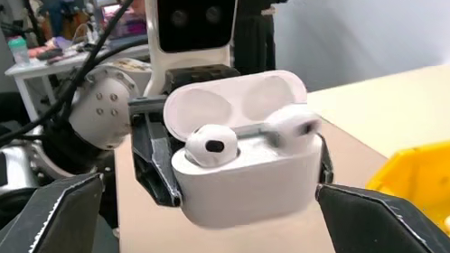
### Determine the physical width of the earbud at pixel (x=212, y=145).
About 1.7 cm

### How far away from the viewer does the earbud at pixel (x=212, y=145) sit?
About 11.8 cm

